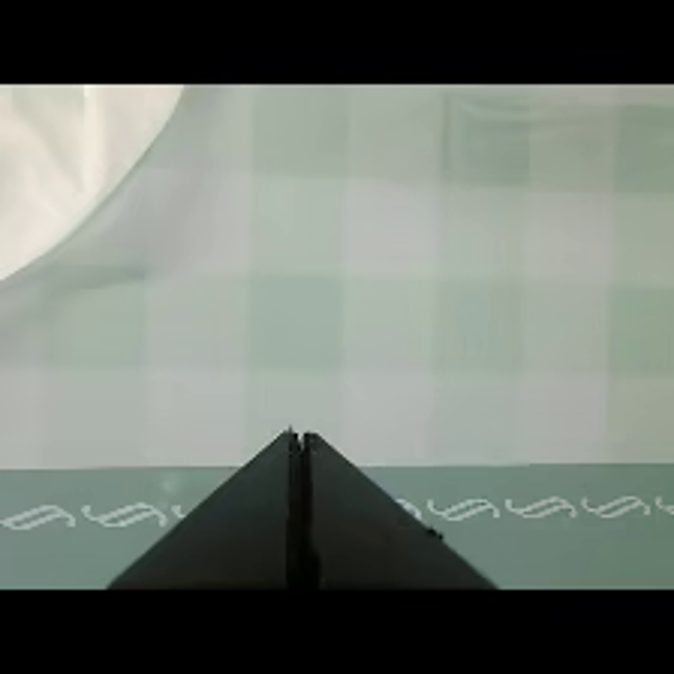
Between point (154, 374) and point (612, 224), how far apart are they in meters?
0.20

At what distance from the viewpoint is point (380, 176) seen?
0.29m

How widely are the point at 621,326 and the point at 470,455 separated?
0.09 meters

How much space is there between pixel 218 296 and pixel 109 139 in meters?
0.07

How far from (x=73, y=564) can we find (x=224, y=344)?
103mm

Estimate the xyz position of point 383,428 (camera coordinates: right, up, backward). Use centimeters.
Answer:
(2.9, -3.3, -29.8)

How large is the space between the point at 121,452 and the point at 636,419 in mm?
218

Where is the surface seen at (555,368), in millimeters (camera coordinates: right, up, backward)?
(103, -8, -308)

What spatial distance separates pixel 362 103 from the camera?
293mm

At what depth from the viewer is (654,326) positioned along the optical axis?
1.028ft

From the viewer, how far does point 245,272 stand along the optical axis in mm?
288

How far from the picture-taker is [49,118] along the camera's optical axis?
0.911 feet

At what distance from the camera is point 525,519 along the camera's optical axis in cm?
30.8

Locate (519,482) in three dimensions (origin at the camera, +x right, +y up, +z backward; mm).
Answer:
(87, -57, -307)

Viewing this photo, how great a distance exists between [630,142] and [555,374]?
0.10 meters

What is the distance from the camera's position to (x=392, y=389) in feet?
0.98

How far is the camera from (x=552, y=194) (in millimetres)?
304

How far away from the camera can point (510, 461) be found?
1.005ft
